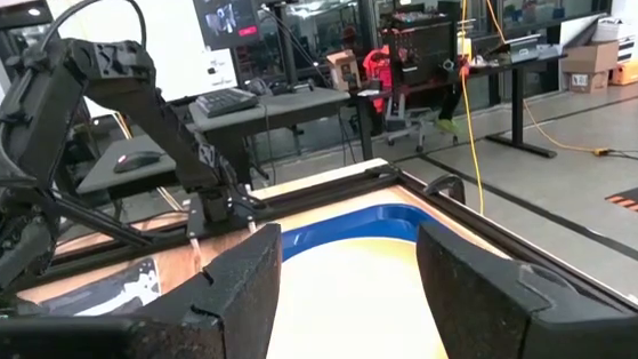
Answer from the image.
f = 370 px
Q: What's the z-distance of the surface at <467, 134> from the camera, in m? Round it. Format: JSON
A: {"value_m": 3.52}
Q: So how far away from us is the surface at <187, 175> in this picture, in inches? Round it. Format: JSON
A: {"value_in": 25}
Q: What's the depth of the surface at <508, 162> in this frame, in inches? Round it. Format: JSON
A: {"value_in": 113}
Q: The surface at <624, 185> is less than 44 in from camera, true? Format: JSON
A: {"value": false}
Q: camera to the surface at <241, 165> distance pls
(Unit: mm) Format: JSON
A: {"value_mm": 1087}
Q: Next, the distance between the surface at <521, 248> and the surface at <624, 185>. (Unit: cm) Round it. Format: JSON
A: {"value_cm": 243}
